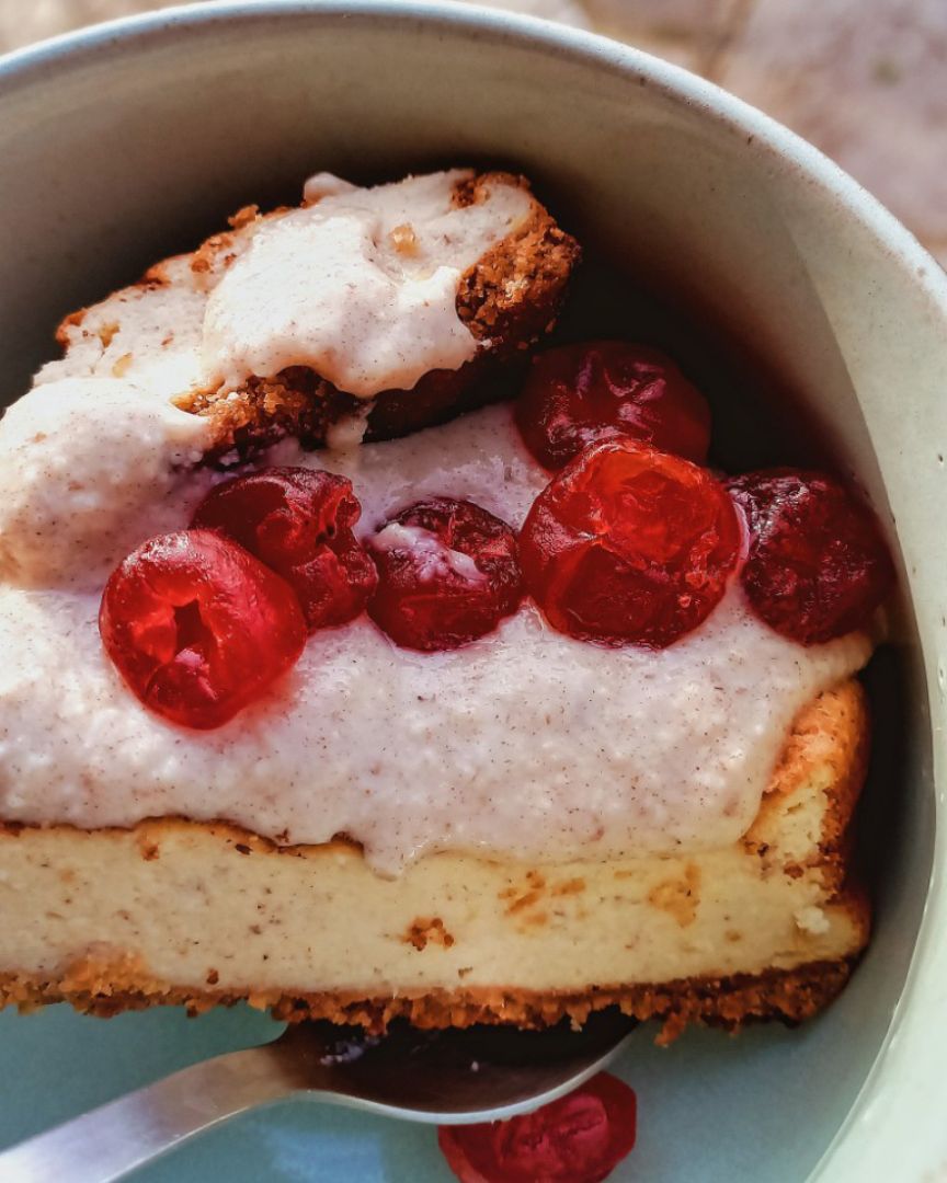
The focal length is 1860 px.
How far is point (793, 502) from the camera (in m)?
0.175
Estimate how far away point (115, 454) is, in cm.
16.6
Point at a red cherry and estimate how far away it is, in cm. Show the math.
Pixel: (629, 547)
Edge pixels: (524, 571), (738, 520)
Size in pixels = √((738 - 524)² + (571 - 520)²) = 220 px
Actual size ≈ 2.0 cm
Depth = focal length · actual size / size in pixels = 1860 · 2.0 / 220 = 16.9 cm
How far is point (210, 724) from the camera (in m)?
0.162
